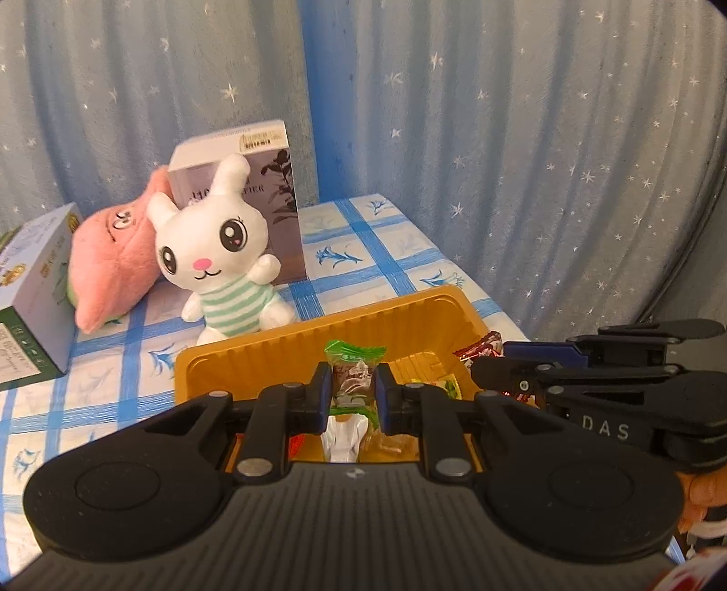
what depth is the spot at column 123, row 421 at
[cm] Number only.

28.1

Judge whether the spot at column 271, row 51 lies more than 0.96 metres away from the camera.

no

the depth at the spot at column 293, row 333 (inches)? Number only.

11.3

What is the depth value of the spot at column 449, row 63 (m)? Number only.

0.444

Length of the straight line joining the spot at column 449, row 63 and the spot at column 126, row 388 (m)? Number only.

0.644

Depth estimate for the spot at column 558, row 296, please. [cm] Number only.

92.9

